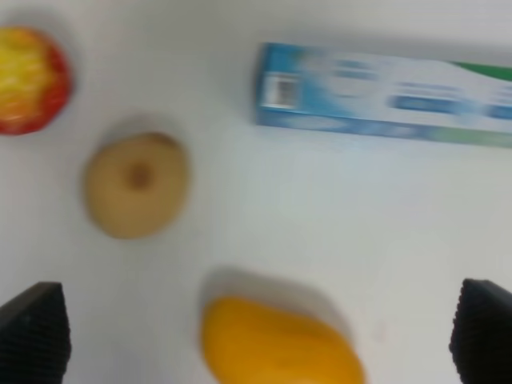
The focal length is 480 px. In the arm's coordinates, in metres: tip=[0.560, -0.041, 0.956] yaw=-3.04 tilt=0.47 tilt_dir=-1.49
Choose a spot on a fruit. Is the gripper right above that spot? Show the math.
Fruit: at (257, 343)
Spot straight below the gripper: (257, 262)
Error right in the picture ≈ -0.001 m
Error up in the picture ≈ -0.044 m
Picture right, in the arm's axes = (cos(yaw), sin(yaw)) = (cos(-3.04), sin(-3.04)) = (-0.995, -0.101)
Picture up, in the arm's axes = (-sin(yaw), cos(yaw)) = (0.101, -0.995)
Move = error right · picture right + error up · picture up = -0.001 · (-0.995, -0.101) + (-0.044) · (0.101, -0.995) = (-0.003, 0.044) m
Goal = tip + move = (0.560, -0.041) + (-0.003, 0.044) = (0.557, 0.003) m
Length of the move = √((-0.003)² + 0.044²) = 0.044 m
Lined up (within 0.02 m)? 0.044 ≥ 0.02, so no
